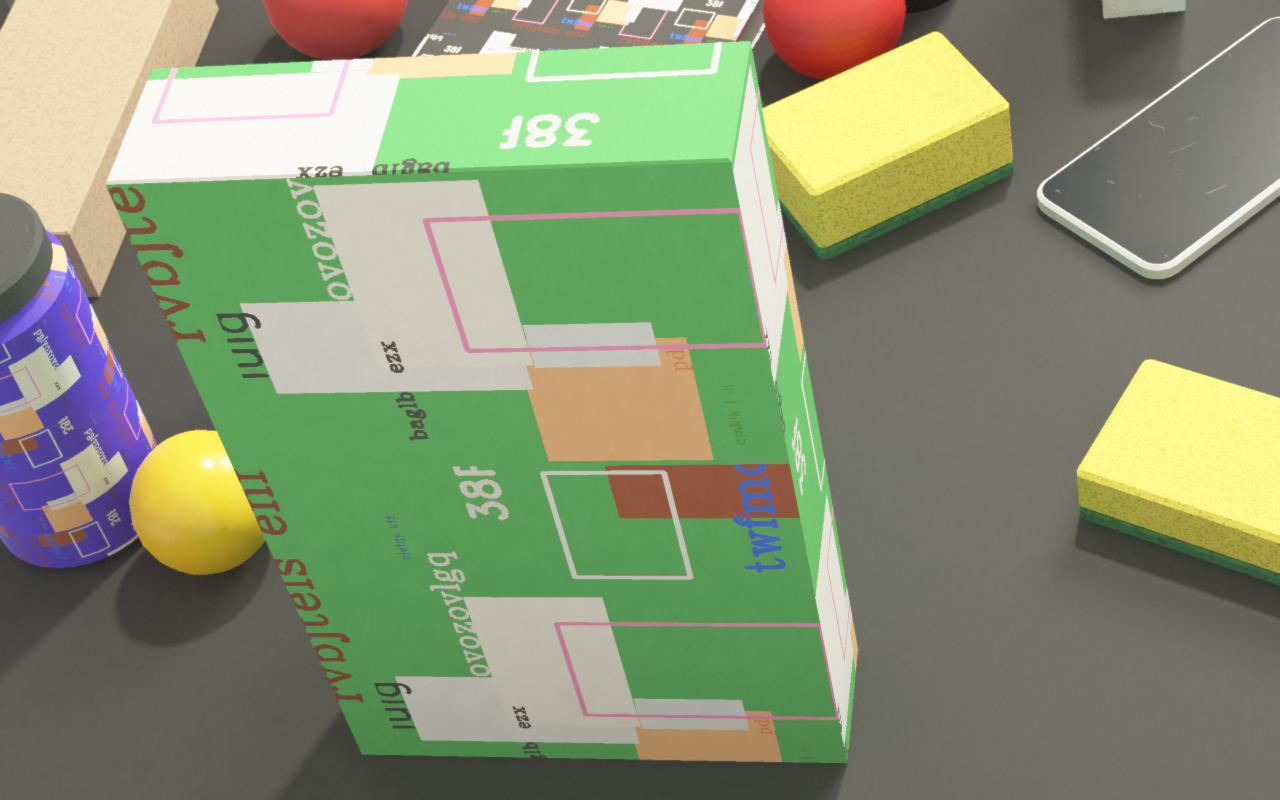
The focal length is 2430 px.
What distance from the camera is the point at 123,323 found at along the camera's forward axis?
1.077m

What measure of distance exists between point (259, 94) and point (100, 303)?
0.412 metres

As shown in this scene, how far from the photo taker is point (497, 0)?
1.158 metres

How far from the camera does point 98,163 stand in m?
1.090

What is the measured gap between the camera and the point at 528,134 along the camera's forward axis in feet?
2.193

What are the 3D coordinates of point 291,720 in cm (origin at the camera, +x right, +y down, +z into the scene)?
(-13.1, 12.0, 91.2)

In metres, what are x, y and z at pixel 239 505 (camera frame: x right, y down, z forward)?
(-0.154, 0.041, 0.934)

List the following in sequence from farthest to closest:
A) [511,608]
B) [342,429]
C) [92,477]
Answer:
[92,477]
[511,608]
[342,429]

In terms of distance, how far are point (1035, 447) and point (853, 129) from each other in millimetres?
167

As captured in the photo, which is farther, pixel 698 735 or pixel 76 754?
pixel 76 754

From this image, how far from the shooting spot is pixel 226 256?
70.2cm

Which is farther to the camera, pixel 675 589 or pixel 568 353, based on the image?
pixel 675 589

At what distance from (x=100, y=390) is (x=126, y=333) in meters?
0.141

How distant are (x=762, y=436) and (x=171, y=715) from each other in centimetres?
30.9

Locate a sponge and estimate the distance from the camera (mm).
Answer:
(886,144), 1010 mm

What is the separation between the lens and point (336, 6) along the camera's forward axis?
1131 mm

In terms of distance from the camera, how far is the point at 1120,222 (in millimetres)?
1002

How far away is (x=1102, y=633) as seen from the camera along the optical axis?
876 millimetres
